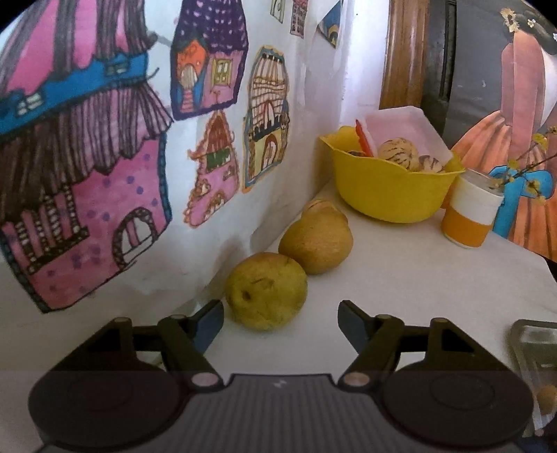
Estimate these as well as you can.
In this image, the depth of pixel 346,87 is roughly 40 cm.
In the real scene, pixel 346,87 and pixel 380,54 are separated by 10 cm, point to point.
Depth-wise, of pixel 462,81 and pixel 440,263, the nearer is pixel 440,263.
The picture puts pixel 380,54 at a depth of 34 cm.
The picture puts pixel 159,52 at a depth of 7 cm.
